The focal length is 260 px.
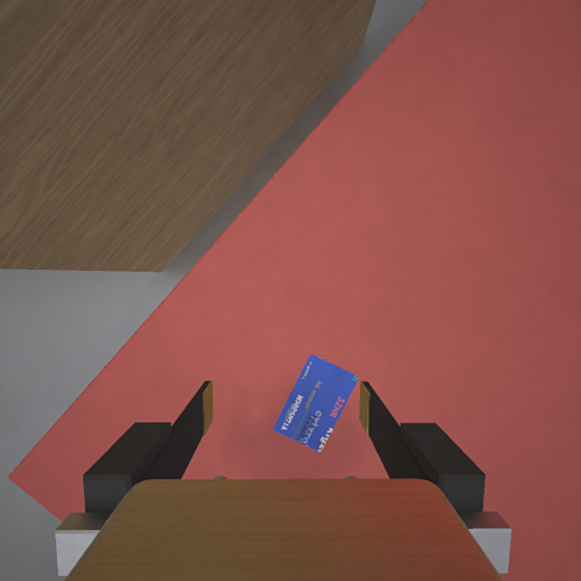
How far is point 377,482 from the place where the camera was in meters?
0.06

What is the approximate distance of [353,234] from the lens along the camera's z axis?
0.25m

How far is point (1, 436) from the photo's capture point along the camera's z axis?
115.6cm

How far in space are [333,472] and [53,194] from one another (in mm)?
617

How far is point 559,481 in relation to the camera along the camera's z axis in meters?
0.27

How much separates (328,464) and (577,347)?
0.27 metres

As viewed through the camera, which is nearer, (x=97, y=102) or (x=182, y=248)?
(x=97, y=102)

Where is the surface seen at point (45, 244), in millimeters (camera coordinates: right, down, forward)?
(-494, -93, 531)

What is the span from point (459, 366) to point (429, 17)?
328 mm

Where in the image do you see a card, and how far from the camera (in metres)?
(315,403), 0.261 metres

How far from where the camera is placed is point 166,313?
255 millimetres

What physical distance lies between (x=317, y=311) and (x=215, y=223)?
0.97 m

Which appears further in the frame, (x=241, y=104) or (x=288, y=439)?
(x=241, y=104)

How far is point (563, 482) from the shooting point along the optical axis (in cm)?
26.8

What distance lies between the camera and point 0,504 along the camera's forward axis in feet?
3.85

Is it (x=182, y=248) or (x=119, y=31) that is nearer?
(x=119, y=31)

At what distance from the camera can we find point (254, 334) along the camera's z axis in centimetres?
25.7

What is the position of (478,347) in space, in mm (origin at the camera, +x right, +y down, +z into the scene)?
(185, 56, 259)
